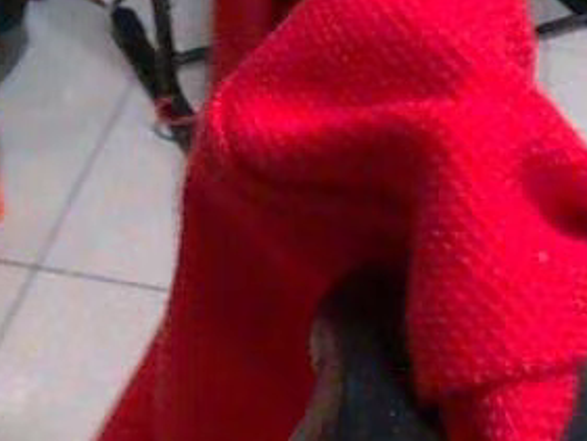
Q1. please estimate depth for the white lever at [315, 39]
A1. not in frame

Q2. Which one is deeper in the image, the spot at [61, 145] or the spot at [456, 316]?
A2. the spot at [61, 145]

Q3. Where in the image can you see a red shirt?
A3. [393, 166]

Q4. Estimate the distance between the camera and the spot at [239, 207].
A4. 9.5 centimeters

